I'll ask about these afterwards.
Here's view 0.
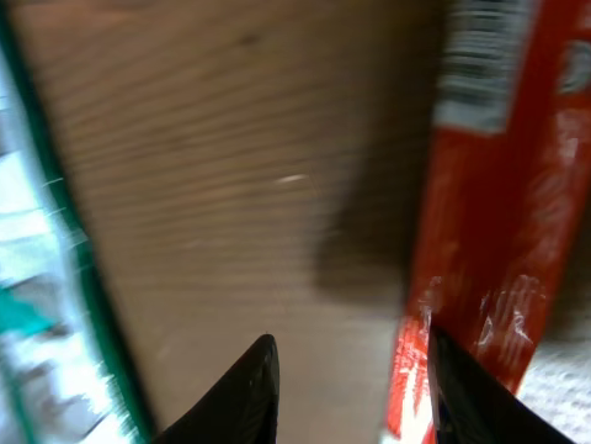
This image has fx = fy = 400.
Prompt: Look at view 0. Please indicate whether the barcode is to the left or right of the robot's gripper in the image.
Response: right

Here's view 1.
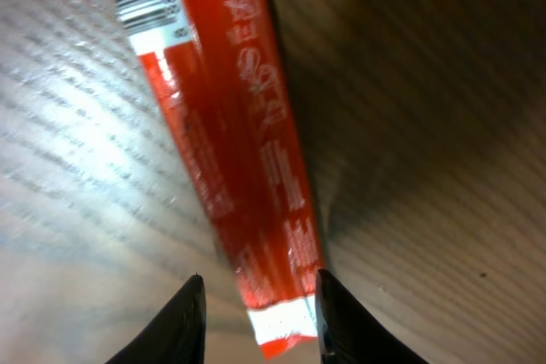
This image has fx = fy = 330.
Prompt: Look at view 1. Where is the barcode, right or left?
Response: left

